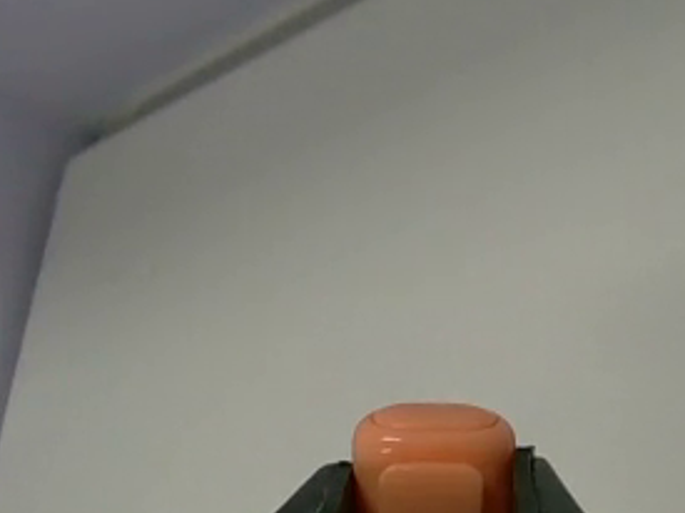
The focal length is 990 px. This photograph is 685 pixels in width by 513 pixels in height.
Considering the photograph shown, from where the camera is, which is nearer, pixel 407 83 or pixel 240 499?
pixel 240 499

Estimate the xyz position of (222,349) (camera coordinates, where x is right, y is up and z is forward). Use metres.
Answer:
(-0.069, -0.056, 0.589)

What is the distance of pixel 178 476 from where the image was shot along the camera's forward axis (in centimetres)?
57.3

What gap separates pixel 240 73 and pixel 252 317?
210mm

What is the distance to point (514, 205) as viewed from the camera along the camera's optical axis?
1.479 ft

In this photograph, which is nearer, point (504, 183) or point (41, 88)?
point (504, 183)

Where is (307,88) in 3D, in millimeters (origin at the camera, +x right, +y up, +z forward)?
(-20, 104, 636)

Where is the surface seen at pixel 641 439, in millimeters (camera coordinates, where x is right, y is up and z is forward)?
(110, -67, 351)

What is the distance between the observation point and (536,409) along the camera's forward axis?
1.292ft

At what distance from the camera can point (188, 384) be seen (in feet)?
1.978

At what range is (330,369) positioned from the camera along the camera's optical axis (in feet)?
1.660

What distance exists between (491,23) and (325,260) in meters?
0.153

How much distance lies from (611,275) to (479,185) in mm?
102

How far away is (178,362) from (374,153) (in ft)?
0.604

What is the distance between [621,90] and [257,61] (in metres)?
0.332

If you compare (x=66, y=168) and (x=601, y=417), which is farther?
(x=66, y=168)

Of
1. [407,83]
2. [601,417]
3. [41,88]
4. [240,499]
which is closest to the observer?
[601,417]

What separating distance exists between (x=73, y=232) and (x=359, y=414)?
422mm

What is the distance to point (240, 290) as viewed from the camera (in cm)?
60.0

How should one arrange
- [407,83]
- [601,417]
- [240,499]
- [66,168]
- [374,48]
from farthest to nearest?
[66,168]
[374,48]
[407,83]
[240,499]
[601,417]

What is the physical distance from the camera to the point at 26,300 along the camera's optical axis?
848mm

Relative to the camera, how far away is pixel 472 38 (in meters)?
0.527

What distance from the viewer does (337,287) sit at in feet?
1.732
